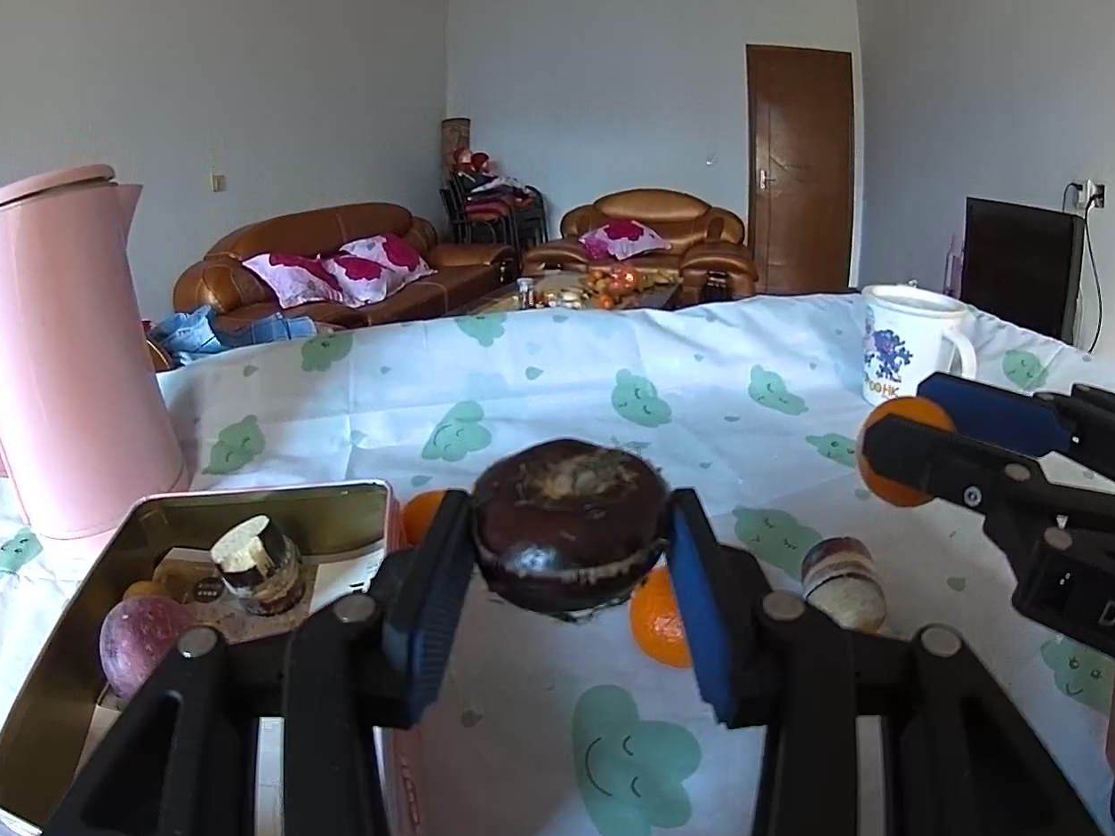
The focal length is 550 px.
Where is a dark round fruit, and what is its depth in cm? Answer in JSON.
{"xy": [573, 528], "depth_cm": 9.9}
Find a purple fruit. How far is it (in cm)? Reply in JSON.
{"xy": [141, 635], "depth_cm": 13.3}
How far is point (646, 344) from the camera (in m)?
0.464
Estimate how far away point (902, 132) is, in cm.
280.7
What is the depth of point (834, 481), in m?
0.311
